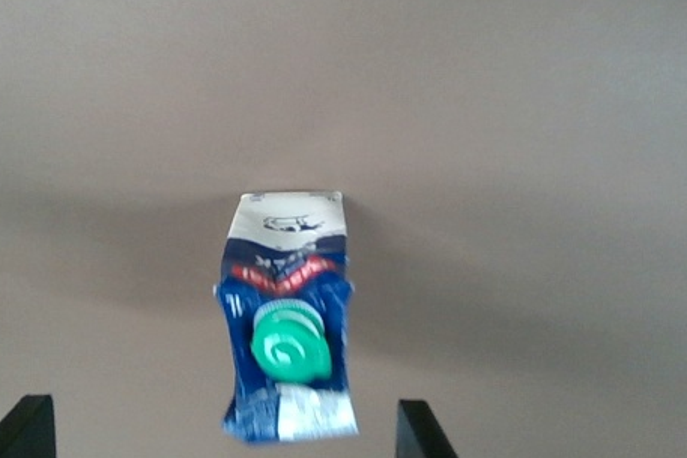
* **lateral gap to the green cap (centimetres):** 2.1 right
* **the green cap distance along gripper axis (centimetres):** 8.6
